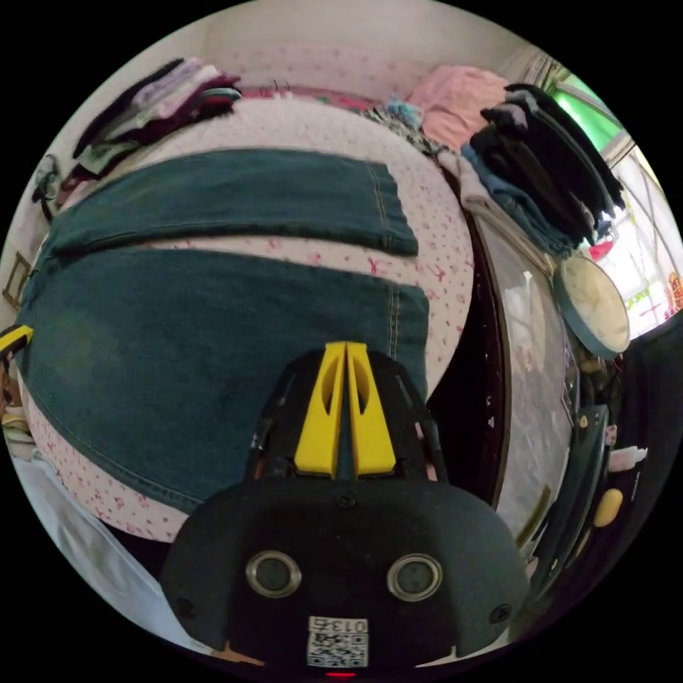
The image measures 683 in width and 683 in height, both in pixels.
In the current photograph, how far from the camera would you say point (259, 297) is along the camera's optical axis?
21.0 centimetres

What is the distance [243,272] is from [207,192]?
20.2 centimetres

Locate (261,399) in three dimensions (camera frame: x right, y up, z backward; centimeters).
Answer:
(-8.2, -5.4, -18.4)

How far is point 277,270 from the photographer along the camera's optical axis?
0.223 metres

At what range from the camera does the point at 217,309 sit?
0.195 meters

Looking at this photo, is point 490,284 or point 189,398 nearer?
point 189,398

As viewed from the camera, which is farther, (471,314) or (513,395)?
(471,314)

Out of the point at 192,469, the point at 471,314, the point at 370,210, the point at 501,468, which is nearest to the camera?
the point at 192,469

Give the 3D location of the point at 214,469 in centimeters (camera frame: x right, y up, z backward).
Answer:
(-13.1, -12.6, -15.3)

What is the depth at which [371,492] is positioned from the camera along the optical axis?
46 mm

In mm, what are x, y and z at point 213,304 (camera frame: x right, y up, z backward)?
(-148, 46, -195)

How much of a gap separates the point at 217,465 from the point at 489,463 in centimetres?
36.9

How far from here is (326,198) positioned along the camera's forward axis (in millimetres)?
273

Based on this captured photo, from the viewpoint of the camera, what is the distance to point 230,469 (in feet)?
0.519

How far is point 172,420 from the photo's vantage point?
0.154 metres

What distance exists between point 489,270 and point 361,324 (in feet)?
1.008

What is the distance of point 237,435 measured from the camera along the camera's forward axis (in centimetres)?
17.0

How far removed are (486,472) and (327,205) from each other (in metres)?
0.490

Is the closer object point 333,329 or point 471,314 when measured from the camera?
point 333,329

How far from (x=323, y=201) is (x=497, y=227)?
437 millimetres

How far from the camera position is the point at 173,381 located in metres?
0.164

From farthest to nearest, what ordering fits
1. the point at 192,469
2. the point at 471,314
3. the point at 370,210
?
the point at 471,314 > the point at 370,210 > the point at 192,469

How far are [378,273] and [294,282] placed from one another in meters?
0.115
